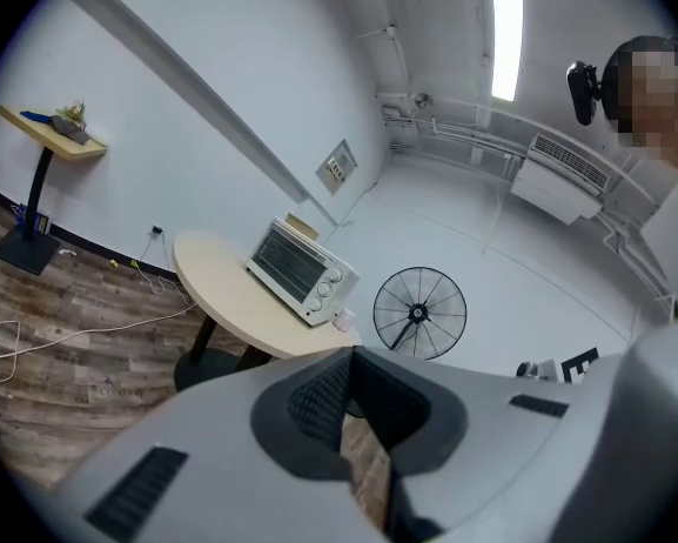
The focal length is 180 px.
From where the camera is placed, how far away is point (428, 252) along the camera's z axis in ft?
6.385

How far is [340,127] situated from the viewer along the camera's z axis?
1572mm

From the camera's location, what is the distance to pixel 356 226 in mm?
2372

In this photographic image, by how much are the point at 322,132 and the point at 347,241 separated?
1341mm

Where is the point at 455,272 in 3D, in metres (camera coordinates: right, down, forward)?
(1.302, 0.016, 1.759)

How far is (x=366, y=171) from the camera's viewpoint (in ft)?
7.379

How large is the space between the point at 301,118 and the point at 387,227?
1581mm

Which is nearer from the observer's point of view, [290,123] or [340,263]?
[340,263]

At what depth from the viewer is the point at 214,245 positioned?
729 mm

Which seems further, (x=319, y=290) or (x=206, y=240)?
(x=206, y=240)

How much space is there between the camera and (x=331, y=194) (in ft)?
6.725

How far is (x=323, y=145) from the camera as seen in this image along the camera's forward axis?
1.575 m

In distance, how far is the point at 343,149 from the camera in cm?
181.4

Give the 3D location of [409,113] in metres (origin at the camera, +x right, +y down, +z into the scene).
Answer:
(0.841, -1.948, 1.622)

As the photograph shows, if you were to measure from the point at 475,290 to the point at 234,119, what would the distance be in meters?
2.747

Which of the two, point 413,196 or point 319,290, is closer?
point 319,290

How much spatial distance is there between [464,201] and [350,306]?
1977 mm

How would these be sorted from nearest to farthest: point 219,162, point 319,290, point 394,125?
point 319,290 < point 219,162 < point 394,125

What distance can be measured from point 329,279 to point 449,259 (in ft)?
5.871

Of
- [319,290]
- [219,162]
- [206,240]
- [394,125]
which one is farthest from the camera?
[394,125]

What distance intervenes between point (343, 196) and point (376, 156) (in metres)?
0.823

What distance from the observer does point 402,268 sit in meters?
2.024

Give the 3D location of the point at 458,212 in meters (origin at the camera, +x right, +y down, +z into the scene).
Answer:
(1.499, -0.741, 1.878)
